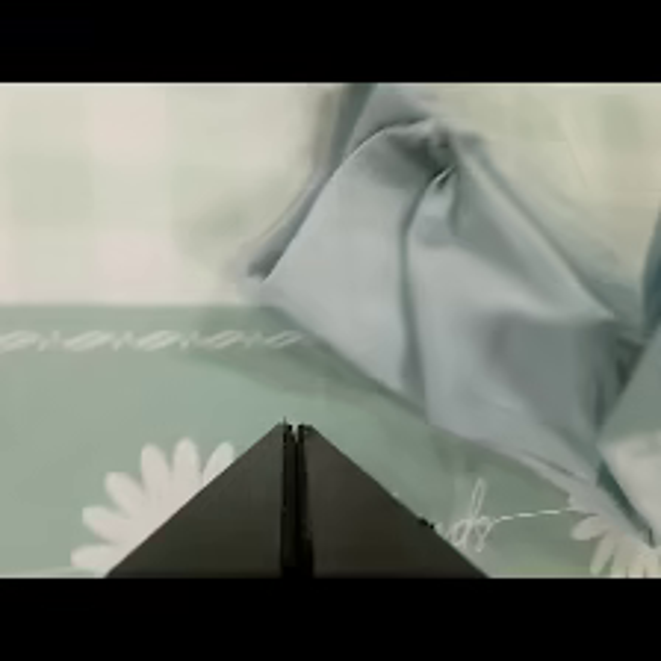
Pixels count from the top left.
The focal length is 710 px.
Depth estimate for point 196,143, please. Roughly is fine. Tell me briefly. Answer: The estimated depth of point 196,143 from the camera is 375mm.
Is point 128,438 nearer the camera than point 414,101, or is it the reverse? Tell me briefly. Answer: Measured from the camera, the closer of point 128,438 and point 414,101 is point 128,438.
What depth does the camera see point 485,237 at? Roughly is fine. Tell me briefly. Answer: Point 485,237 lies at roughly 443mm from the camera.
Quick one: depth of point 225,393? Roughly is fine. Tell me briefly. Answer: Seen from the camera, point 225,393 lies at a depth of 368mm.
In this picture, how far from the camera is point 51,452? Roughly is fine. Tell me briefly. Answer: From the viewpoint of this photo, point 51,452 is 331mm away.
